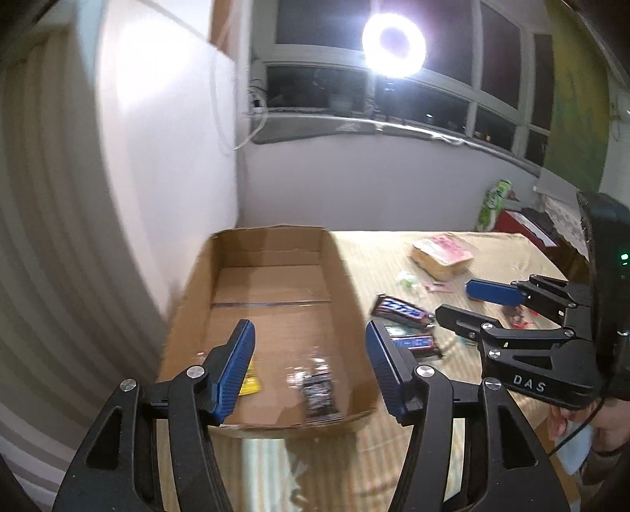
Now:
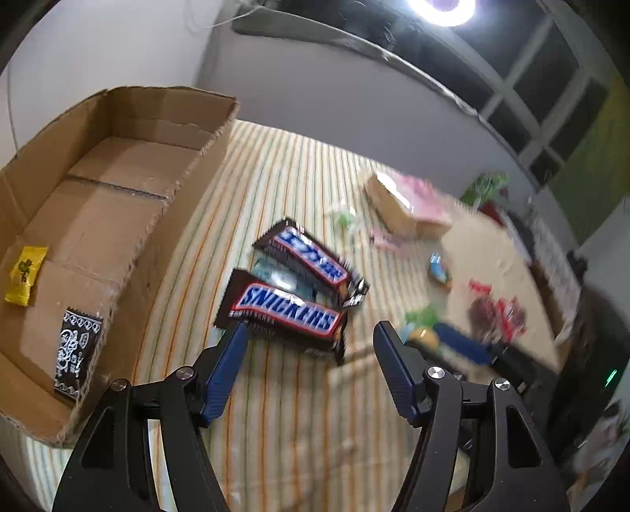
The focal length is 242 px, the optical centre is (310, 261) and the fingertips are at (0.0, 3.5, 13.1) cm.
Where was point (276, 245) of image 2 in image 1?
[383, 310]
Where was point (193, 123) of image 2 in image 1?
[297, 248]
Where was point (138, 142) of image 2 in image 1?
[254, 268]
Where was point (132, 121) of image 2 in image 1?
[243, 254]
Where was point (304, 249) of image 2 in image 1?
[399, 307]
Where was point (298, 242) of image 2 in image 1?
[394, 304]
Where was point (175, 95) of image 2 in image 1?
[275, 232]
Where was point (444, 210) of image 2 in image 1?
[465, 250]
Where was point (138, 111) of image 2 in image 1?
[246, 246]
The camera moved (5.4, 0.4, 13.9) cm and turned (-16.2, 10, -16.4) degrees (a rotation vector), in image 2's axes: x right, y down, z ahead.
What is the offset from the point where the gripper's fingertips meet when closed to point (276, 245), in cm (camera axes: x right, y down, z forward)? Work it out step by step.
Match in image 1: (383, 310)
Lens distortion: too large to triangulate
Depth ≈ 16.4 cm
Right of the camera = (x − centre x) × depth ÷ focal length = (276 − 310) × 16.4 ÷ 242 = -2.3 cm
Down from the camera = (y − centre y) × depth ÷ focal length = (245 − 261) × 16.4 ÷ 242 = -1.1 cm
From the fingertips = (right, down, depth) − fingertips = (-2.3, -1.1, 16.4) − (0.0, 3.5, 13.1) = (-2.3, -4.6, 3.3) cm
Between the fingers? no
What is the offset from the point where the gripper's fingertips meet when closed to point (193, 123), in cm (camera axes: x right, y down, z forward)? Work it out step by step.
Match in image 1: (297, 248)
Lens distortion: too large to triangulate
Depth ≈ 18.5 cm
Right of the camera ≈ -11.3 cm
Down from the camera ≈ -13.3 cm
From the fingertips = (right, down, depth) − fingertips = (-11.3, -13.3, 18.5) − (0.0, 3.5, 13.1) = (-11.3, -16.8, 5.4) cm
Between the fingers? no
